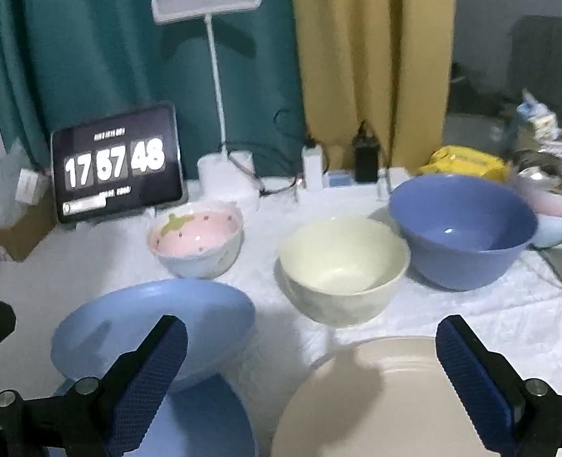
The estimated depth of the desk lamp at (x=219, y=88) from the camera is 18.0 inches.
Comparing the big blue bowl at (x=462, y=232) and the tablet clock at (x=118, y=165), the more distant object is the tablet clock.
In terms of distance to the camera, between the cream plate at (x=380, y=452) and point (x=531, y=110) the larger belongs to point (x=531, y=110).
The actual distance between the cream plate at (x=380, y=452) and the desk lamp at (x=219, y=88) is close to 19.2 inches.
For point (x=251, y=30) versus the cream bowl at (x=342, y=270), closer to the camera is the cream bowl at (x=342, y=270).
